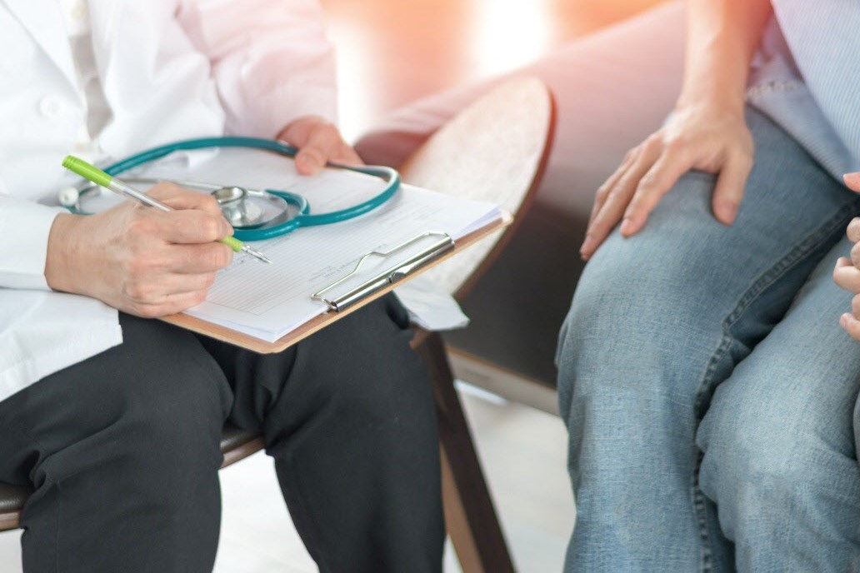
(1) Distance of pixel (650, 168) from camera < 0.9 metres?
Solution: No.
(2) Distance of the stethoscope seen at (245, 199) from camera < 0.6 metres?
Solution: No.
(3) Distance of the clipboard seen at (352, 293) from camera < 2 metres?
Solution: Yes.
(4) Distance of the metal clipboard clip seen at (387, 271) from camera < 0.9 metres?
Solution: No.
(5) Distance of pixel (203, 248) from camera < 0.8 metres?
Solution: No.
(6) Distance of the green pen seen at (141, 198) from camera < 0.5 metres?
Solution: No.
